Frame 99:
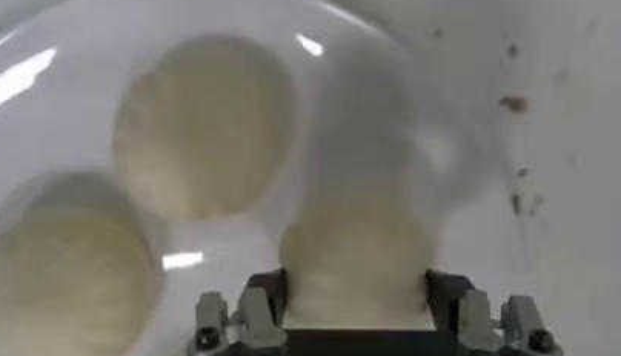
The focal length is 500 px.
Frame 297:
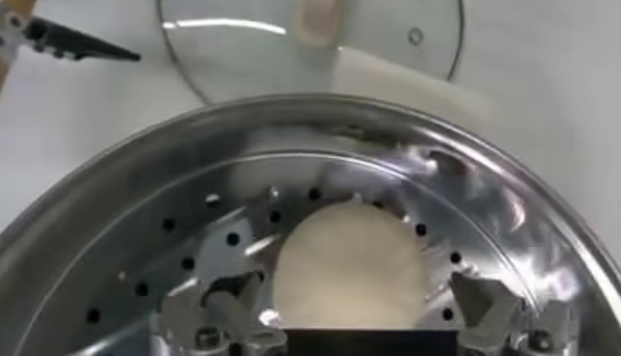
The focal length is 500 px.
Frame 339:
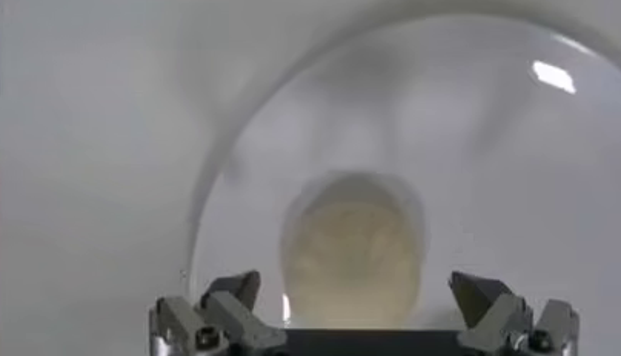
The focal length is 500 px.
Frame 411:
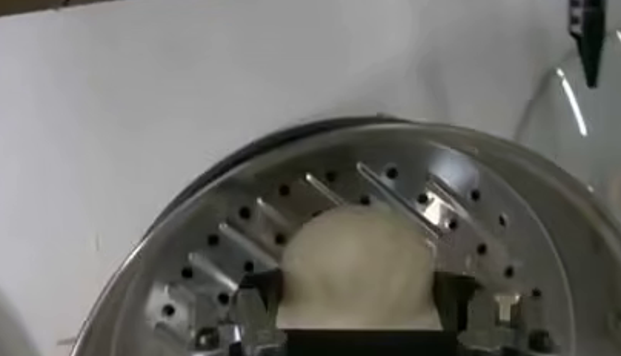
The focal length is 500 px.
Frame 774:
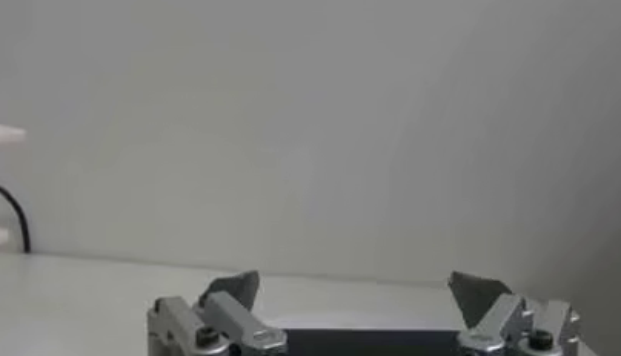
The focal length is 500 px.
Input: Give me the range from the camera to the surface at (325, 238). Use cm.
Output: 62.7 centimetres or so.
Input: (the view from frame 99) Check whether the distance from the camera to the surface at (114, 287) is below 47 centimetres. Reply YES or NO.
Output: YES
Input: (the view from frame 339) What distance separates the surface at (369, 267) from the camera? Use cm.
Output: It's about 30.2 centimetres away.
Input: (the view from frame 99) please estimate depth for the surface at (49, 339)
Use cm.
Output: 24.2 centimetres.
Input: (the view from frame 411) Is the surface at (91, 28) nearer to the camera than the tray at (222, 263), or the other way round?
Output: The tray at (222, 263) is in front.
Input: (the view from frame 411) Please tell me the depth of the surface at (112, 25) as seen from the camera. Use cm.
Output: Depth: 40.2 centimetres.
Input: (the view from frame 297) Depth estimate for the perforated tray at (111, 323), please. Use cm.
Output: I'd estimate 24.9 centimetres.
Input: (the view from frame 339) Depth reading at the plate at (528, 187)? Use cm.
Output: It's about 30.2 centimetres away.
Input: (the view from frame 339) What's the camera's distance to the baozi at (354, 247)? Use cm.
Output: It's 30.2 centimetres away.
